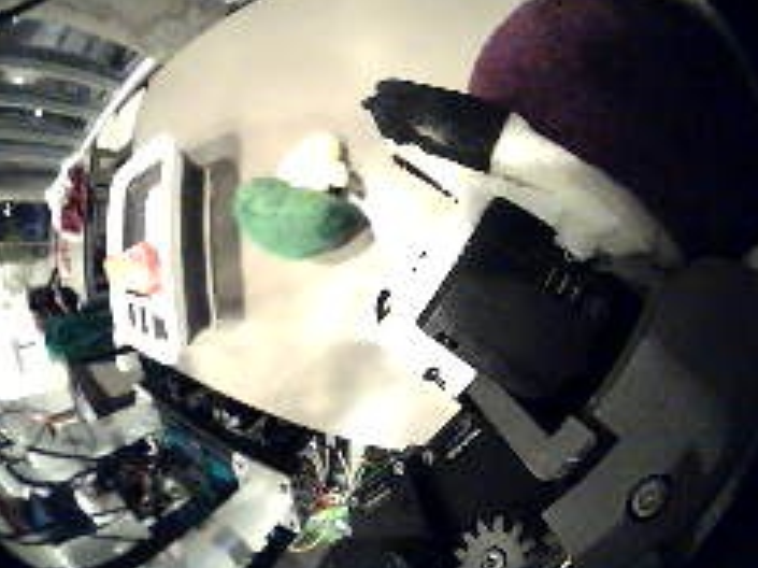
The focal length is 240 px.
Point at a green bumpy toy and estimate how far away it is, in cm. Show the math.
Position in the image: (295, 224)
Opposite edges: (286, 255), (303, 193)
Size in pixels = sqrt((303 - 286)^2 + (255 - 193)^2) = 64 px
True size ≈ 7.1 cm
Depth = focal length * true size / size in pixels = 240 * 7.1 / 64 = 26.6 cm
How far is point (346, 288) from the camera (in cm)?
33.0
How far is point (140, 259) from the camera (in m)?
0.37
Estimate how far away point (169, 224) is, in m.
0.29
